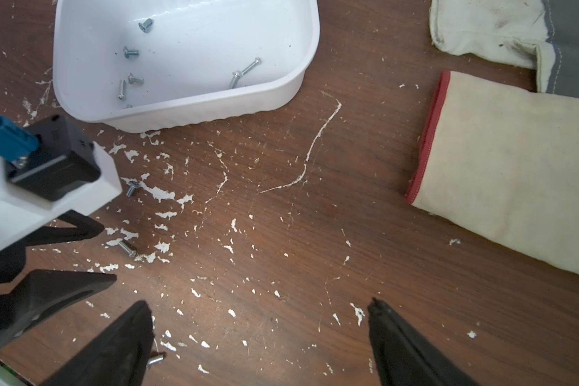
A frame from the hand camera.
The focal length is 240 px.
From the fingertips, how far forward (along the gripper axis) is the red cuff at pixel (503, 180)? 4.6 in
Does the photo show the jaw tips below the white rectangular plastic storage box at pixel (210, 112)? Yes
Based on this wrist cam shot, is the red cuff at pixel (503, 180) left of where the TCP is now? No
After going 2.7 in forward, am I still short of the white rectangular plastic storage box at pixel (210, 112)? Yes
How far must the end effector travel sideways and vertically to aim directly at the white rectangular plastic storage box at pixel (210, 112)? Left 1.9 in and up 1.6 in
